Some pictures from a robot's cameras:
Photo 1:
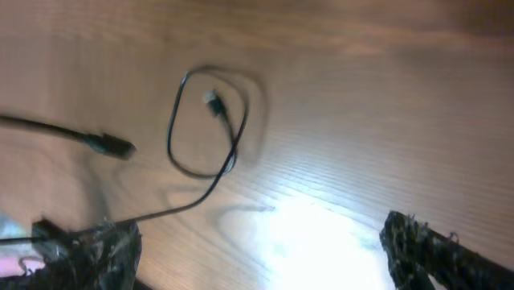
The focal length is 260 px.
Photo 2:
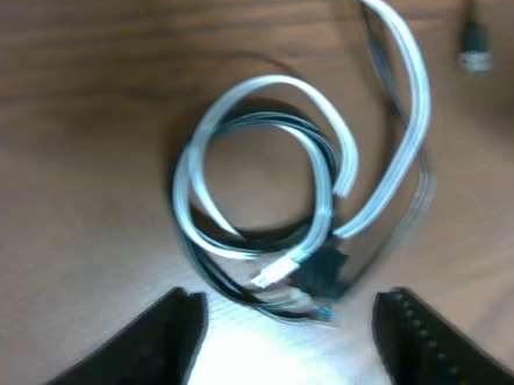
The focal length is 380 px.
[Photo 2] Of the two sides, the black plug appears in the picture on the right.
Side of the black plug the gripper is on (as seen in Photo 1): right
